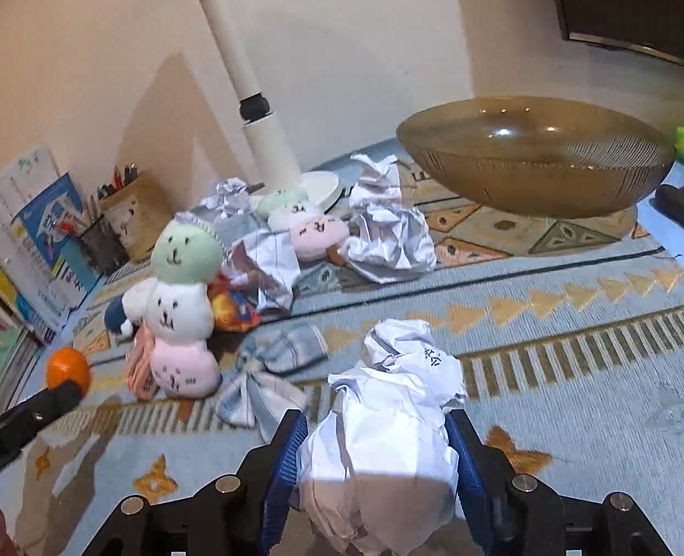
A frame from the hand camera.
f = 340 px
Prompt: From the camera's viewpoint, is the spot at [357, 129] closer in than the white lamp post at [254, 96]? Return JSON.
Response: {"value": false}

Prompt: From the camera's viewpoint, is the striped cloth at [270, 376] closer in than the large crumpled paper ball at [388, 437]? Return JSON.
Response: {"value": false}

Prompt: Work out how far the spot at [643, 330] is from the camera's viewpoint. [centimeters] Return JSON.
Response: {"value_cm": 13.7}

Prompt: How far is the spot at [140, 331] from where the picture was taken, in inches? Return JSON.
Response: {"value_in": 9.4}

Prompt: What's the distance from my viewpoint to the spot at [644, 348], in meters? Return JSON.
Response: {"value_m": 0.128}

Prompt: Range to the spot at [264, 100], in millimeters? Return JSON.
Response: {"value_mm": 354}

